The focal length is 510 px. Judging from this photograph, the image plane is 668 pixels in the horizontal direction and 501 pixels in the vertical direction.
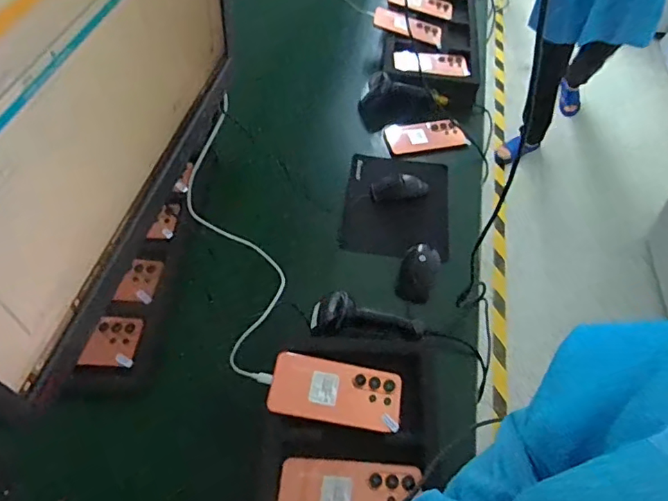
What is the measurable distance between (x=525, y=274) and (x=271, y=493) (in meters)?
1.61

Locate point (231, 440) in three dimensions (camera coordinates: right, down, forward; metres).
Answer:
(-0.121, 0.227, 0.644)

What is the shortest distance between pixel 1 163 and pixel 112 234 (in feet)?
0.40

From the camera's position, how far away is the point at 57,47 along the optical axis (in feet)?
0.85

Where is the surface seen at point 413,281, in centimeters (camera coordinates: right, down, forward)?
(13.7, 5.1, 86.4)

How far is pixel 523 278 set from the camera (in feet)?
6.52

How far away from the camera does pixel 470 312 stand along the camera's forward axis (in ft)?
2.75

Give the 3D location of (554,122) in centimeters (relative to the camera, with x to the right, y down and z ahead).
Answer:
(88.2, -51.1, 194.4)

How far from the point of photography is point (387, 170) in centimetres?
100.8

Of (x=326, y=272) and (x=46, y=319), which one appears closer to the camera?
(x=46, y=319)

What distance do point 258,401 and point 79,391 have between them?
26.2cm

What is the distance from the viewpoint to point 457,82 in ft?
3.51

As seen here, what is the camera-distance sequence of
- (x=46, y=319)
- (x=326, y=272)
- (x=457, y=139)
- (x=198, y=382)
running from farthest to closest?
1. (x=457, y=139)
2. (x=326, y=272)
3. (x=198, y=382)
4. (x=46, y=319)

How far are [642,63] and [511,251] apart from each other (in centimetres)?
107.0

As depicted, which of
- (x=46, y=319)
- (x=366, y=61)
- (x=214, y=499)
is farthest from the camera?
(x=366, y=61)

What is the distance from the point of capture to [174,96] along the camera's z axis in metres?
0.41

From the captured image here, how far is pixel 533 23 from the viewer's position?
5.668 feet

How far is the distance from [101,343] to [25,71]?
24.92 inches

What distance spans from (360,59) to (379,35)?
79 mm

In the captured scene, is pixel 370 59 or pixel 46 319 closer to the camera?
pixel 46 319

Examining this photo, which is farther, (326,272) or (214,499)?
(326,272)

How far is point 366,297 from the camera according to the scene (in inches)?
33.65

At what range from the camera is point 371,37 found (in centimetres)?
116.5
